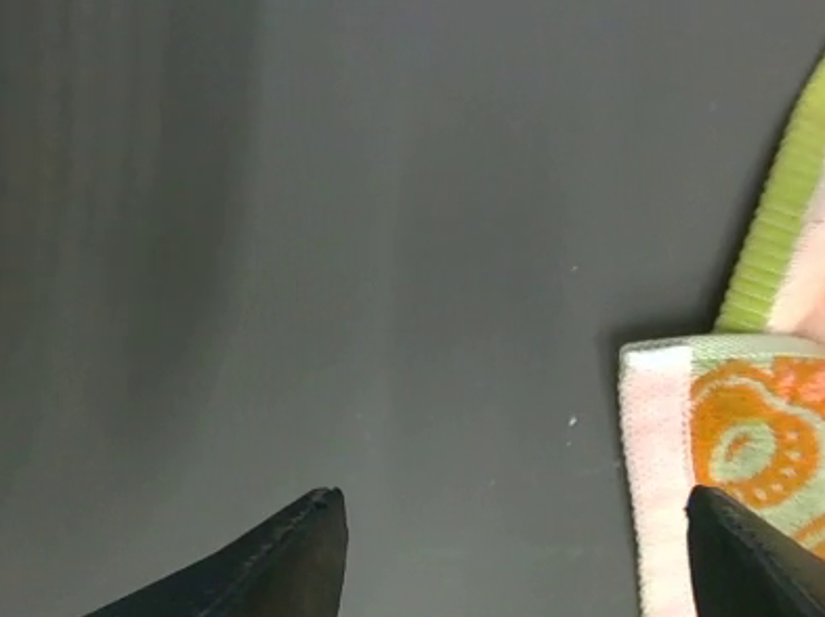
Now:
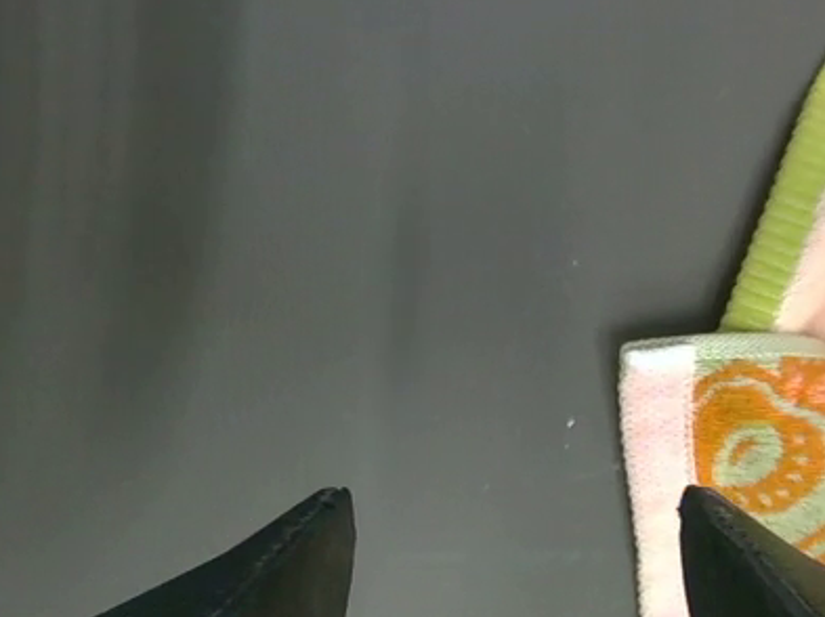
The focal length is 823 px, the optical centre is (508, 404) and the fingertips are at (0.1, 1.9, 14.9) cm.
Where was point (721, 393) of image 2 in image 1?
[716, 392]
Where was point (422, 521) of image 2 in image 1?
[428, 517]
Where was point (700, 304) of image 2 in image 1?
[695, 306]
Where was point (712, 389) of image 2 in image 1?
[708, 388]
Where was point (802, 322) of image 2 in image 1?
[794, 323]
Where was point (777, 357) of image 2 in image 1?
[770, 357]
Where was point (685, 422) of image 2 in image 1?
[682, 420]
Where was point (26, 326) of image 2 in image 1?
[57, 326]
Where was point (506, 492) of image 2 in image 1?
[510, 488]
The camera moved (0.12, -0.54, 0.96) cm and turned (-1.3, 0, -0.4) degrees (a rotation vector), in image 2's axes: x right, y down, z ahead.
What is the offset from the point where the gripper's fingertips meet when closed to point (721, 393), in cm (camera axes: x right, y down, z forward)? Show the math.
Same point in image 1: (716, 392)
Lens distortion: small
Without the rotation = (716, 392) rotated by (1.3, 0, 0.4) degrees = (716, 375)
Parallax in y = 375 - 393 = -18 px
Pixels from centre = 375 - 404 = -29 px
Depth = (focal length * move down - pixels from centre * move ahead) / parallax = (823 * (-0.54) - (-29) * 0.96) / (-18) = (-444.42 - (-27.84)) / (-18) = -416.58 / (-18) = 23.1 cm
Right of the camera = (x - centre x) * depth / focal length = (721 - 508) * 23.1 / 823 = 6.0 cm
Down from the camera = (y - centre y) * depth / focal length = (393 - 404) * 23.1 / 823 = -0.3 cm
Offset = (right, down, depth) - fingertips = (6.0, -0.3, 23.1) - (0.1, 1.9, 14.9) = (5.9, -2.2, 8.2) cm
If I closed now, would that point be between the fingertips? no
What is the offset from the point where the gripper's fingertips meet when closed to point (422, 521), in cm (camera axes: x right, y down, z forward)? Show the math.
Same point in image 1: (428, 517)
Lens distortion: small
Without the rotation = (428, 517) rotated by (1.3, 0, 0.4) degrees = (428, 497)
Parallax in y = 497 - 521 = -24 px
Pixels from centre = 497 - 404 = 93 px
Depth = (focal length * move down - pixels from centre * move ahead) / parallax = (823 * (-0.54) - 93 * 0.96) / (-24) = (-444.42 - 89.28) / (-24) = -533.7 / (-24) = 22.2 cm
Right of the camera = (x - centre x) * depth / focal length = (422 - 508) * 22.2 / 823 = -2.3 cm
Down from the camera = (y - centre y) * depth / focal length = (521 - 404) * 22.2 / 823 = 3.2 cm
Offset = (right, down, depth) - fingertips = (-2.3, 3.2, 22.2) - (0.1, 1.9, 14.9) = (-2.4, 1.3, 7.3) cm
If I closed now, would that point be between the fingertips? no
